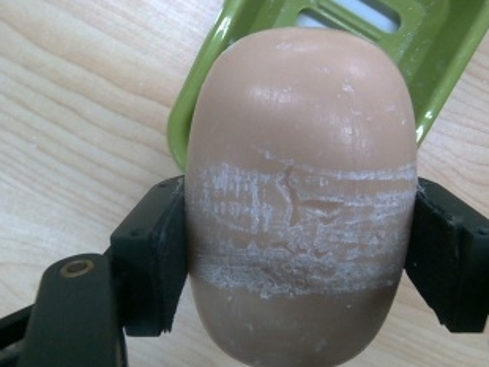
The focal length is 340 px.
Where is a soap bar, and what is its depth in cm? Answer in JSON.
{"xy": [300, 189], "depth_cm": 6.1}
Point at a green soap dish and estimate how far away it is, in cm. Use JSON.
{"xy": [428, 32], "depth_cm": 15.6}
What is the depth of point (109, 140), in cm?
16.4
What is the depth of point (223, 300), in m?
0.071
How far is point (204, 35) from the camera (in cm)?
15.6
